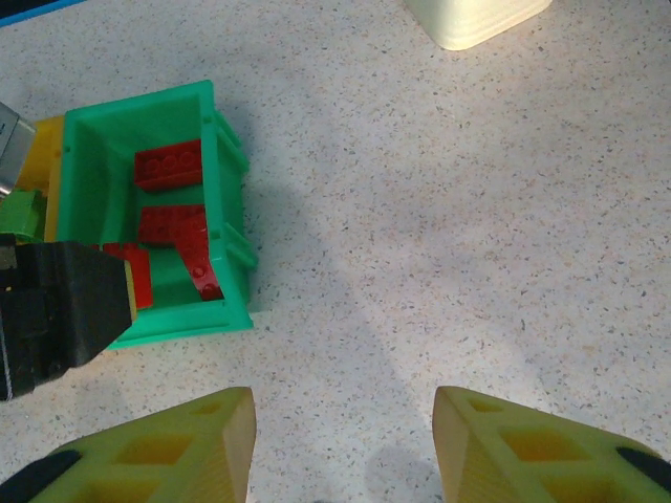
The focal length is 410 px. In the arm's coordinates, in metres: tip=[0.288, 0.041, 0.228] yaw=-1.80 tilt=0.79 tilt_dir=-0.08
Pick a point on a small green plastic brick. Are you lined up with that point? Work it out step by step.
Small green plastic brick: pixel (24, 206)
Going straight down, the gripper lands at: (387, 395)
Offset right in the picture ≈ -0.305 m
Offset up in the picture ≈ 0.157 m
Picture right, in the arm's axes = (cos(yaw), sin(yaw)) = (cos(-1.80), sin(-1.80)) = (-0.227, -0.974)
Picture up, in the arm's axes = (-sin(yaw), cos(yaw)) = (0.974, -0.227)
Move = offset right * picture right + offset up * picture up = -0.305 * (-0.227, -0.974) + 0.157 * (0.974, -0.227) = (0.222, 0.261) m
Target = tip + move = (0.288, 0.041) + (0.222, 0.261) = (0.510, 0.302) m
Length of the move = sqrt(0.222^2 + 0.261^2) = 0.343 m
Lined up (within 0.02 m)? 0.343 >= 0.02, so no
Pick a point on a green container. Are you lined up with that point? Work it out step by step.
Green container: pixel (103, 135)
Going straight down, the gripper lands at: (387, 395)
Offset right in the picture ≈ -0.219 m
Offset up in the picture ≈ 0.203 m
Picture right, in the arm's axes = (cos(yaw), sin(yaw)) = (cos(-1.80), sin(-1.80)) = (-0.227, -0.974)
Picture up, in the arm's axes = (-sin(yaw), cos(yaw)) = (0.974, -0.227)
Move = offset right * picture right + offset up * picture up = -0.219 * (-0.227, -0.974) + 0.203 * (0.974, -0.227) = (0.247, 0.167) m
Target = tip + move = (0.288, 0.041) + (0.247, 0.167) = (0.535, 0.208) m
Length of the move = sqrt(0.247^2 + 0.167^2) = 0.298 m
Lined up (within 0.02 m)? 0.298 >= 0.02, so no
